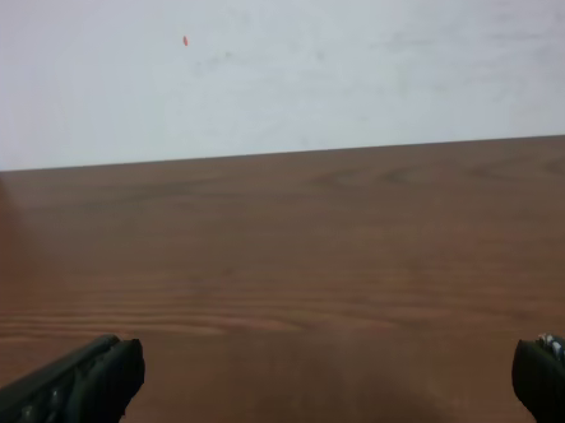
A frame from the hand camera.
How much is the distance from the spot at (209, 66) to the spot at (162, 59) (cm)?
Approximately 6.5 cm
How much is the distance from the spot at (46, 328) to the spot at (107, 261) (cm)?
Approximately 9.1 cm
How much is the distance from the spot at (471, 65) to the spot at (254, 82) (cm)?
Approximately 29.8 cm
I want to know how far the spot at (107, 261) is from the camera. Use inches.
Approximately 17.5 in
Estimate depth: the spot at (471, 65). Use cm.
Approximately 53.4 cm
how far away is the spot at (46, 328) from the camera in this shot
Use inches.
Approximately 14.6 in
